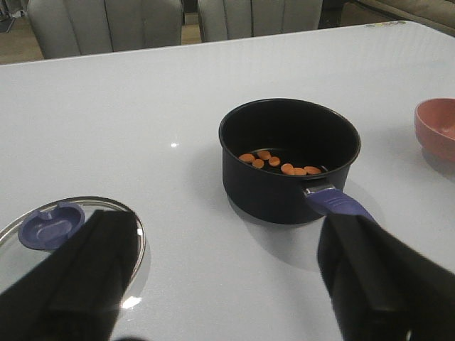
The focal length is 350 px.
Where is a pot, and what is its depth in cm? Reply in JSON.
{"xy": [302, 133], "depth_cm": 49.0}
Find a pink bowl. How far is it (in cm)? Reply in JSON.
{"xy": [435, 114], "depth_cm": 54.8}
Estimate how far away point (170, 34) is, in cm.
120.0
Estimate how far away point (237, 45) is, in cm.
88.3
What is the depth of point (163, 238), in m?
0.40
